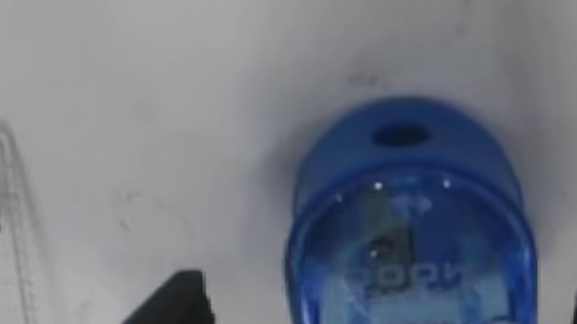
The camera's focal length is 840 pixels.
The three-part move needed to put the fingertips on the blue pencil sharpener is 0.3 centimetres right, 1.2 centimetres up and 0.3 centimetres back.
